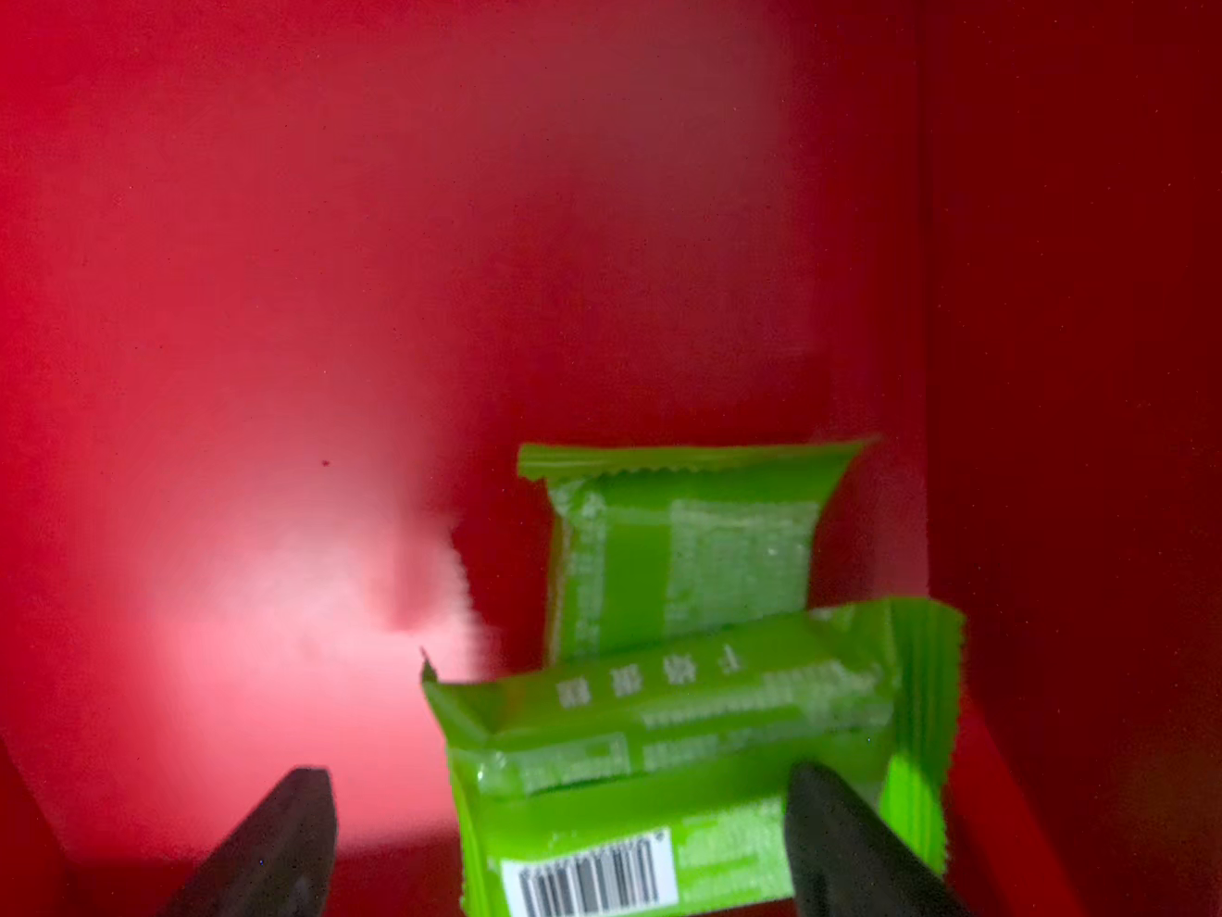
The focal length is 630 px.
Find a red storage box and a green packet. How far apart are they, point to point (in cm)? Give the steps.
Red storage box: pixel (196, 210), depth ≈ 9.8 cm
Green packet: pixel (622, 762), depth ≈ 9.1 cm
Offset in the image plane ≈ 10.2 cm
Depth offset = 9.8 − 9.1 = 0.7 cm
Total distance = √(offset in the image plane² + depth offset²) = √(10.2² + 0.7²) = 10.2 cm
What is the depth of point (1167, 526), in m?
0.06
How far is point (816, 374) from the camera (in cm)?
10.4
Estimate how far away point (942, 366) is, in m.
0.10
